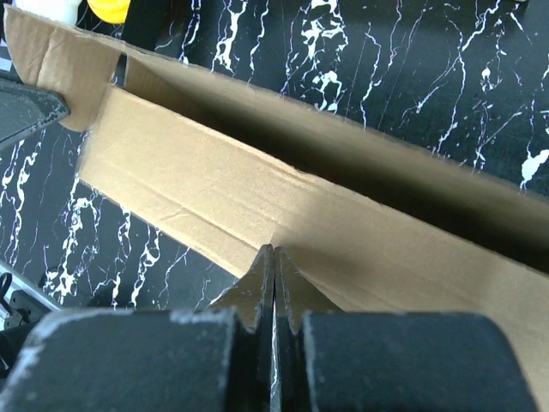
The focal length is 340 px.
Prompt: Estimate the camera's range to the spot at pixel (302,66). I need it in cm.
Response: I'd estimate 34.2 cm.

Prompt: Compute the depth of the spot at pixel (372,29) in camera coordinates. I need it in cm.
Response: It's about 31.5 cm away.

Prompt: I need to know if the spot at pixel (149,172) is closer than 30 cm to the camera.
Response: yep

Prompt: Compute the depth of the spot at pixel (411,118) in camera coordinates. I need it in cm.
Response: 30.0 cm, roughly.

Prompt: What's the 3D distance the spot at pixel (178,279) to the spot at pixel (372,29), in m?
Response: Roughly 0.337 m in a straight line.

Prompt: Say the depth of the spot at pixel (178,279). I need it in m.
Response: 0.397 m, roughly.

